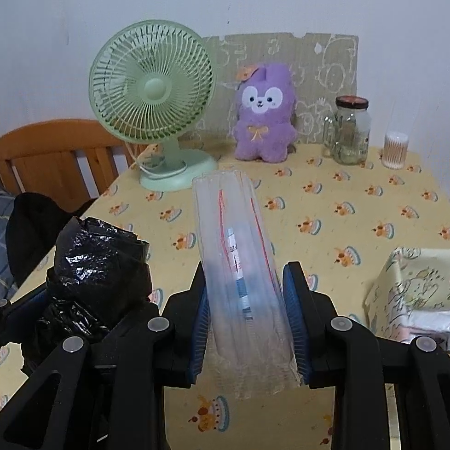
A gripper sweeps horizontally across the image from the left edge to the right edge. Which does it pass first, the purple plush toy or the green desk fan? the green desk fan
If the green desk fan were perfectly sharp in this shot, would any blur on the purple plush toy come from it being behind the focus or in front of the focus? behind the focus
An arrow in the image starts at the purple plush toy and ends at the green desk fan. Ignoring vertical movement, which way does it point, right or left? left
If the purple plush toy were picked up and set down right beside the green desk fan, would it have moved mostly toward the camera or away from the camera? toward the camera
